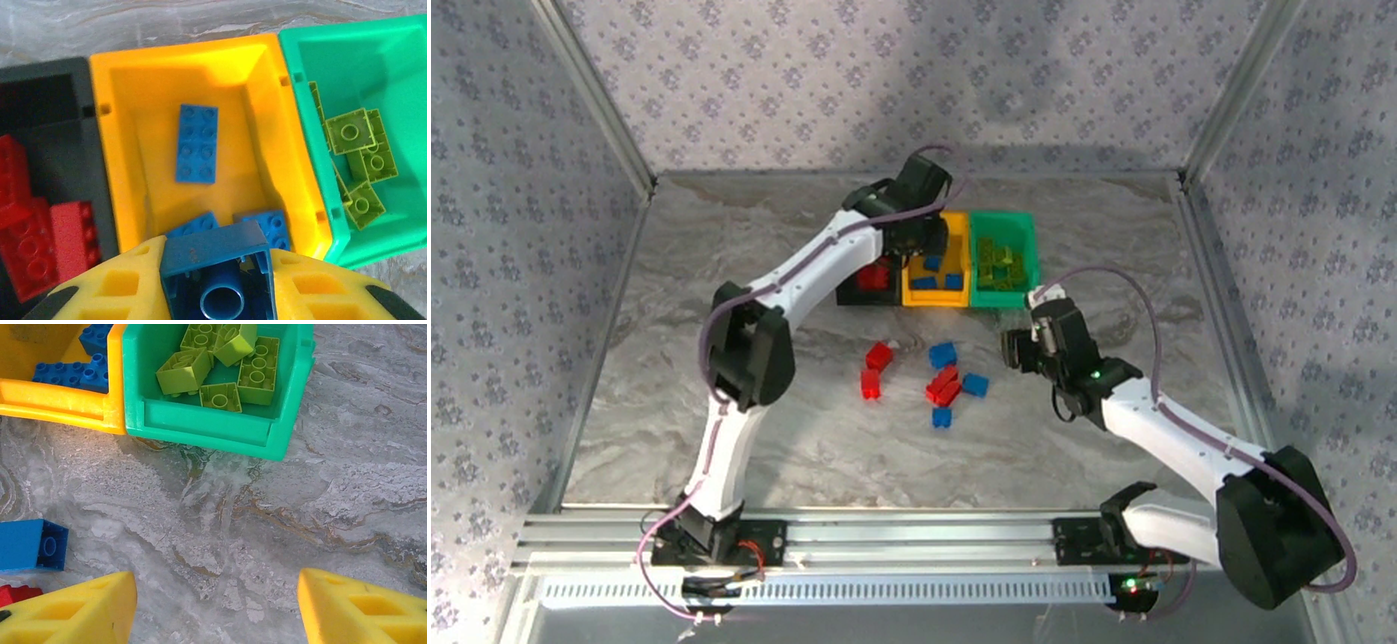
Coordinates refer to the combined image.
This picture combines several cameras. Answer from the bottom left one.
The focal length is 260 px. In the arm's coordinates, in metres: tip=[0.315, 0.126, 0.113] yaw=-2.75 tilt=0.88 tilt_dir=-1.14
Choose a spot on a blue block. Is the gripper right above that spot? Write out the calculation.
Blue block: at (30, 544)
Where the gripper would land: (222, 594)
Error right in the picture ≈ -0.122 m
Error up in the picture ≈ 0.029 m
Picture right, in the arm's axes = (cos(yaw), sin(yaw)) = (cos(-2.75), sin(-2.75)) = (-0.924, -0.382)
Picture up, in the arm's axes = (-sin(yaw), cos(yaw)) = (0.382, -0.924)
Move = error right × picture right + error up × picture up = -0.122 × (-0.924, -0.382) + 0.029 × (0.382, -0.924) = (0.124, 0.020) m
Target = tip + move = (0.315, 0.126) + (0.124, 0.020) = (0.439, 0.146) m
Length of the move = √(0.124² + 0.020²) = 0.126 m
Lined up (within 0.02 m)? 0.126 ≥ 0.02, so no
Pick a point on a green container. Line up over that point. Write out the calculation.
Green container: at (207, 424)
Where the gripper would land: (222, 594)
Error right in the picture ≈ -0.008 m
Error up in the picture ≈ 0.110 m
Picture right, in the arm's axes = (cos(yaw), sin(yaw)) = (cos(-2.75), sin(-2.75)) = (-0.924, -0.382)
Picture up, in the arm's axes = (-sin(yaw), cos(yaw)) = (0.382, -0.924)
Move = error right × picture right + error up × picture up = -0.008 × (-0.924, -0.382) + 0.110 × (0.382, -0.924) = (0.049, -0.099) m
Target = tip + move = (0.315, 0.126) + (0.049, -0.099) = (0.364, 0.027) m
Length of the move = √(0.049² + (-0.099)²) = 0.110 m
Lined up before the move (within 0.02 m)? 0.110 ≥ 0.02, so no
